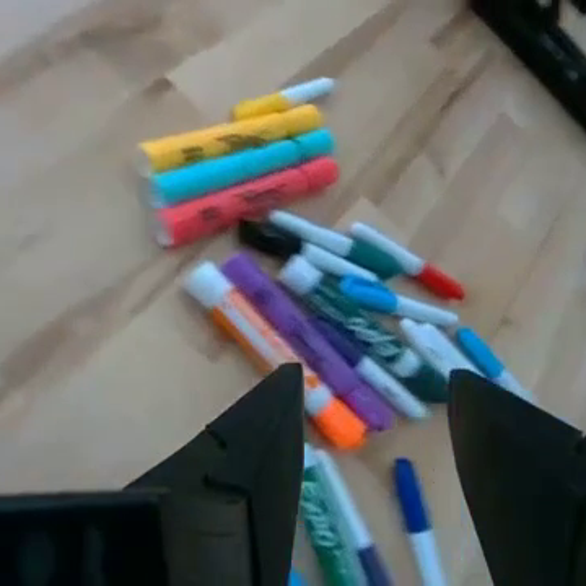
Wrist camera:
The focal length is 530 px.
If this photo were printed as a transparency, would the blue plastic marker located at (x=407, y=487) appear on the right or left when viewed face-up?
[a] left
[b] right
b
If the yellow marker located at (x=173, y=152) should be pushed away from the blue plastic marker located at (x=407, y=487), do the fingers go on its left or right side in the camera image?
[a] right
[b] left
a
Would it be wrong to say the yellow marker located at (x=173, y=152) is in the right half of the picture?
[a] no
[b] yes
b
